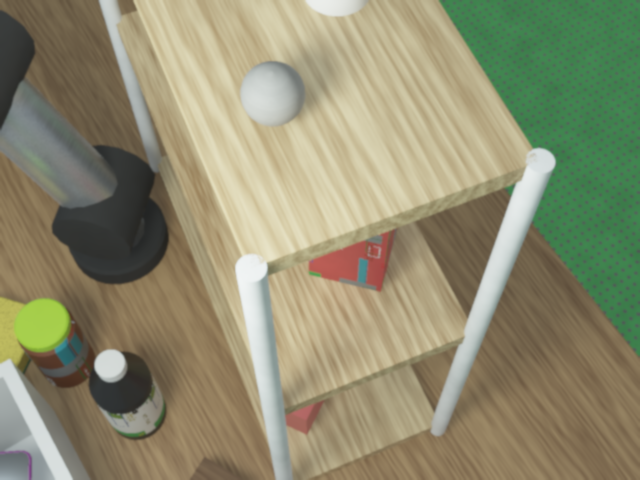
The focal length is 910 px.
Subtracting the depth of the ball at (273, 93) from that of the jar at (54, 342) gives 43 cm.
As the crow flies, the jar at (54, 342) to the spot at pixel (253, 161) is 50 cm.
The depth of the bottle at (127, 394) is 94 cm.
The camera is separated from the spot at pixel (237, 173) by 55 cm.
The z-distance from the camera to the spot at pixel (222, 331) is 111 cm.
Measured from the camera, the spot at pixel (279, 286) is 82 cm away.
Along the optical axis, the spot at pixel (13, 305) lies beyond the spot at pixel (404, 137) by 53 cm.
